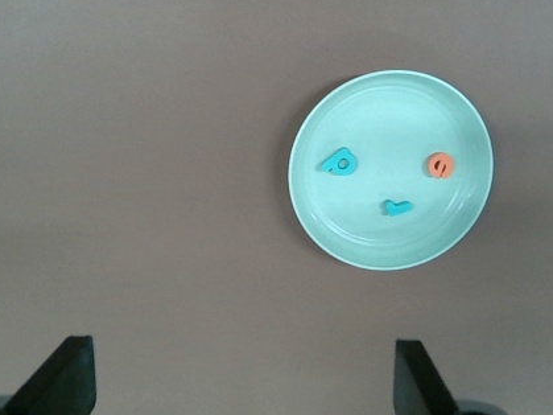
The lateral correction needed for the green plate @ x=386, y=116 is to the right.
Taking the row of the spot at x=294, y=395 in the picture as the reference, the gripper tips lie above it.
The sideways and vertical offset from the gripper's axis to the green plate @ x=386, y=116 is 0.114 m right and 0.067 m up.
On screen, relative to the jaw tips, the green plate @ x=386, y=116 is higher.
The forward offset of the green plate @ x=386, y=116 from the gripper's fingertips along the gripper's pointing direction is 0.344 m.
